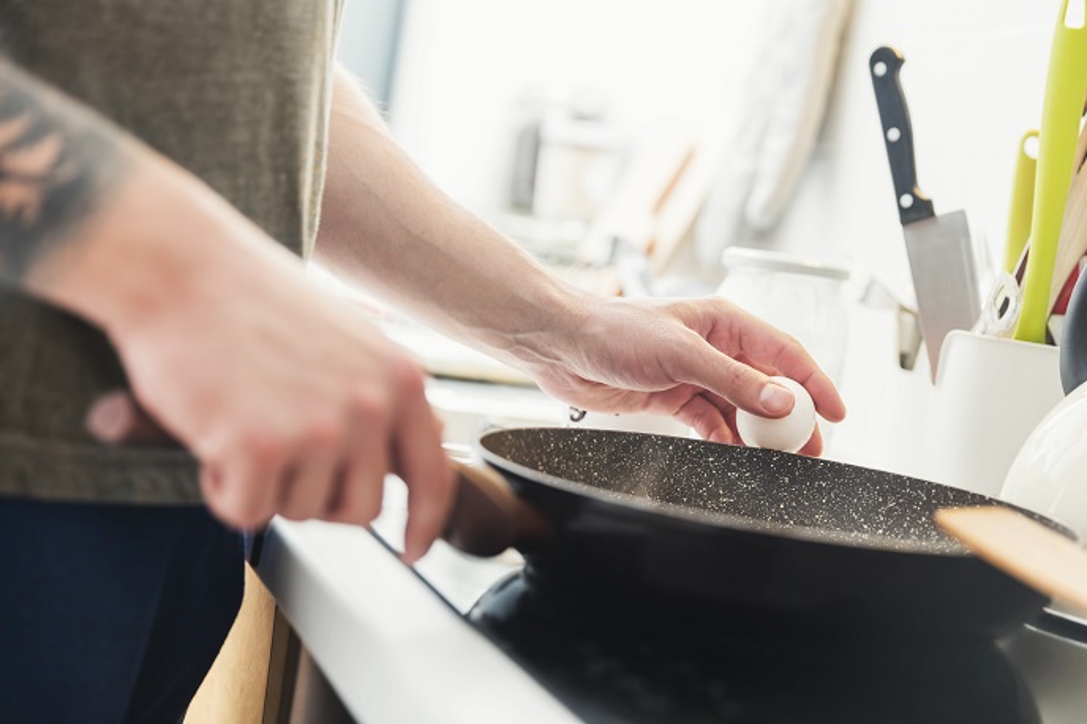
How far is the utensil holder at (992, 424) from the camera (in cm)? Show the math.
Opposite edges: (1008, 338), (977, 493)
Actual span ≈ 10.0 cm
Span in pixels = √((1008 - 977)² + (493 - 338)²) = 158 px
Focal length ≈ 1170 px
Depth = focal length × actual span / span in pixels = 1170 × 10.0 / 158 = 74.1 cm
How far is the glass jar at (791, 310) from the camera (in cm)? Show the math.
Opposite edges: (715, 292), (847, 324)
Actual span ≈ 11.4 cm
Span in pixels = √((847 - 715)² + (324 - 292)²) = 136 px
Depth = focal length × actual span / span in pixels = 1170 × 11.4 / 136 = 98.1 cm
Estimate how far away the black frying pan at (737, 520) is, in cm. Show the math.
Opposite edges: (511, 488), (1042, 595)
Actual span ≈ 19.9 cm
Span in pixels = √((1042 - 511)² + (595 - 488)²) = 542 px
Depth = focal length × actual span / span in pixels = 1170 × 19.9 / 542 = 43.0 cm
